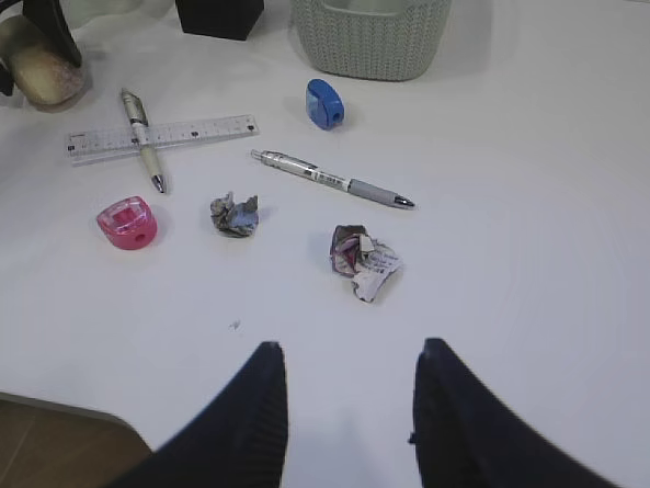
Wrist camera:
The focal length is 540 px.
> Which side of the frame, left or right, would you cut away to lose the small paper wad seen at (362, 258) while keeping the pink pencil sharpener seen at (127, 222)?
(a) left (b) right
b
> If I want a cropped picture showing the pen seen at (281, 161) without the pink pencil sharpener seen at (127, 222), should I cut from the right or left side?
(a) right (b) left
b
> If the screen darkens row by row starting at the top, which of the pen seen at (281, 161) or the small paper wad seen at (362, 258) goes dark first?
(a) the pen (b) the small paper wad
a
